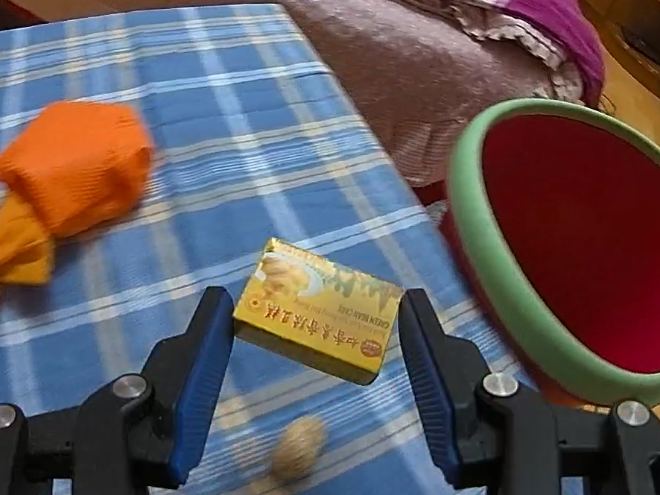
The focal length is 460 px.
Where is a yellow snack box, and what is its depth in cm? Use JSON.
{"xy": [319, 323], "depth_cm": 11.0}
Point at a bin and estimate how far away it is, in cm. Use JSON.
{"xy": [588, 248], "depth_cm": 40.0}
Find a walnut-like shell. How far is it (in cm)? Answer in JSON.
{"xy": [301, 447], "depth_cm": 15.8}
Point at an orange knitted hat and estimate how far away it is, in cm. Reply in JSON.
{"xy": [59, 203], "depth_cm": 19.1}
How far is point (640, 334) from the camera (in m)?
0.311
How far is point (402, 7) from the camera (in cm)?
68.2
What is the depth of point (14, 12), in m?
1.040
